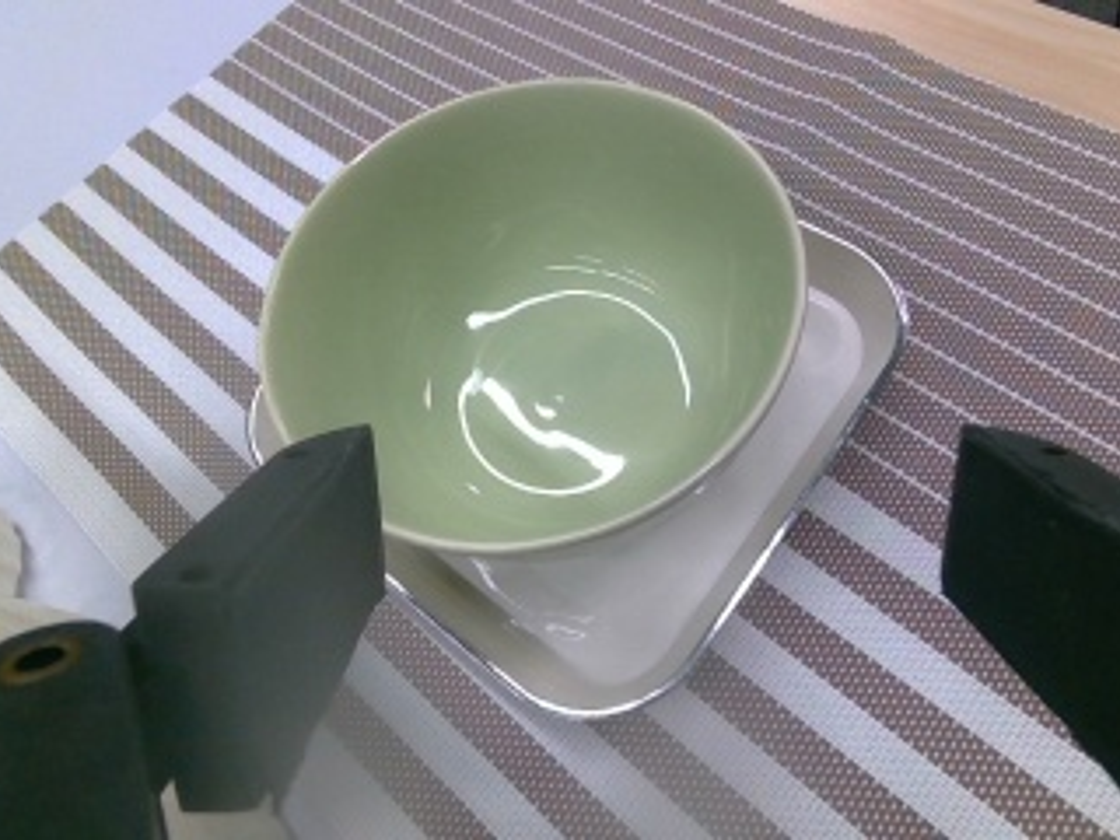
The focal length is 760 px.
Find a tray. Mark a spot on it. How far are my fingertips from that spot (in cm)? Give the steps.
Where the fingertips would meet: pixel (657, 462), depth ≈ 11.2 cm
Tray: pixel (586, 624), depth ≈ 19.8 cm
Forward = object depth − fingertip depth = 19.8 − 11.2 = 8.6 cm
Right of the fingertips ≈ -1.2 cm
Down from the fingertips ≈ 4.7 cm
Distance = √(forward² + right² + down²) = √(8.6² + (-1.2)² + 4.7²) = 9.9 cm
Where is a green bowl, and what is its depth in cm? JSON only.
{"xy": [533, 309], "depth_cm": 23.2}
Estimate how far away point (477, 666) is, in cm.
20.0
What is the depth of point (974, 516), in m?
0.091
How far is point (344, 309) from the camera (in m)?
0.192
